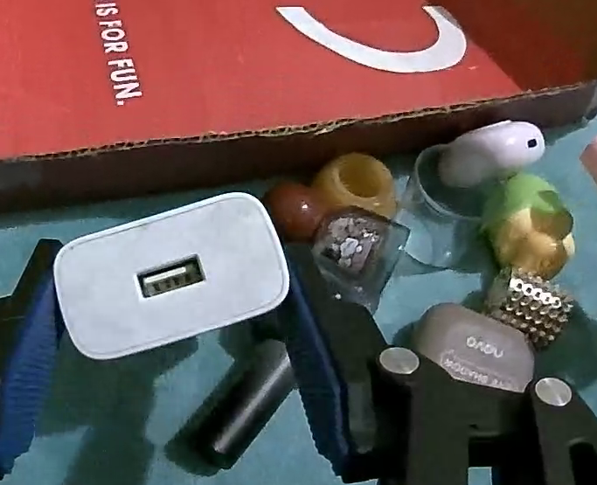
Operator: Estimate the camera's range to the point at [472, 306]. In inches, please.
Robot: 8.2 in
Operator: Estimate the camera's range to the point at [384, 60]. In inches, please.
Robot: 11.7 in
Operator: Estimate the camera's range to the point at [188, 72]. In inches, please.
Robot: 10.0 in
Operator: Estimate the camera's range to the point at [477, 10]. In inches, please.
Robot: 13.8 in
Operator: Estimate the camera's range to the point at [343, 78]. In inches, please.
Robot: 10.9 in
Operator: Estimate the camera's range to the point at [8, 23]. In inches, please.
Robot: 8.9 in
